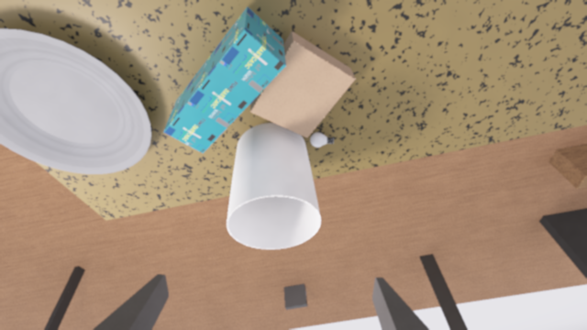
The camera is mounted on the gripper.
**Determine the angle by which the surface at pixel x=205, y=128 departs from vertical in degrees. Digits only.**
90

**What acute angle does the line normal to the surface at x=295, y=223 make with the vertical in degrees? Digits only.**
89

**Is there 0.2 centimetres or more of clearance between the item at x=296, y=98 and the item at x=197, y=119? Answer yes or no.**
Yes.

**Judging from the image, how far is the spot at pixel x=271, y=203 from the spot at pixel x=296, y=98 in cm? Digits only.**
19.1

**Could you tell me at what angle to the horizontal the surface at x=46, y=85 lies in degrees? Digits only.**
0

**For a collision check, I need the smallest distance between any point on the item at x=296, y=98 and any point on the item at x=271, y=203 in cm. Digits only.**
1.3

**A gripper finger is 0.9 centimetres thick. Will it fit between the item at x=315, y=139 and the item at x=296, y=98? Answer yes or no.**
Yes.

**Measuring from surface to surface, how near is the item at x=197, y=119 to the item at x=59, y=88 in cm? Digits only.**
3.7

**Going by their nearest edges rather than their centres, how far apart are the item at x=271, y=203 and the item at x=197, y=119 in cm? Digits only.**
5.2

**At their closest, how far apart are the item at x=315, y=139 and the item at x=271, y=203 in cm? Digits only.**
1.0

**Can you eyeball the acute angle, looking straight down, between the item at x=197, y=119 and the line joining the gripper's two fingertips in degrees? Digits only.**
47

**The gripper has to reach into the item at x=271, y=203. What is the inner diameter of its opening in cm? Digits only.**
12.4

